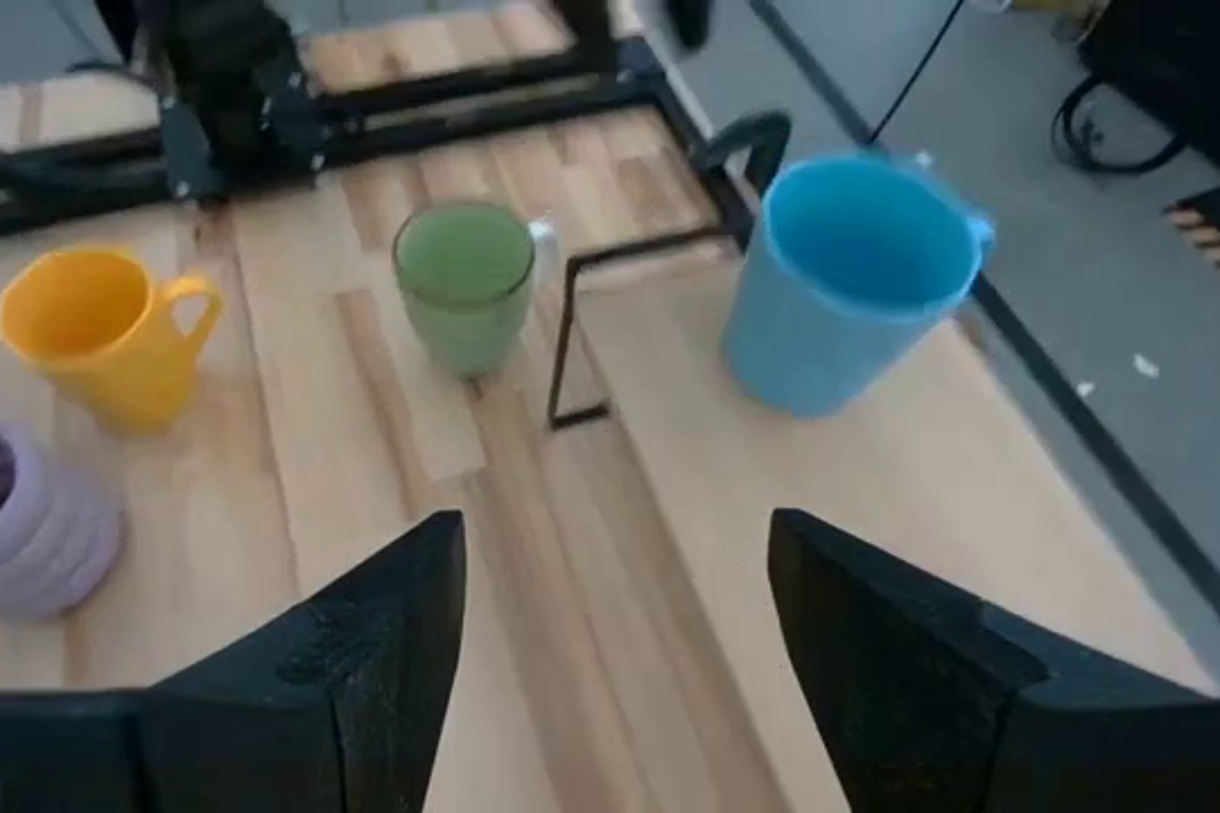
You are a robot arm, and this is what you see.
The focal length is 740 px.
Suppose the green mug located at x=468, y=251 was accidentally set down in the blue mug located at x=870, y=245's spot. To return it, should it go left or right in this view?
Left
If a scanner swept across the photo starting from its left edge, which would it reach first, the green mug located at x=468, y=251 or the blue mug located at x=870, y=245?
The green mug
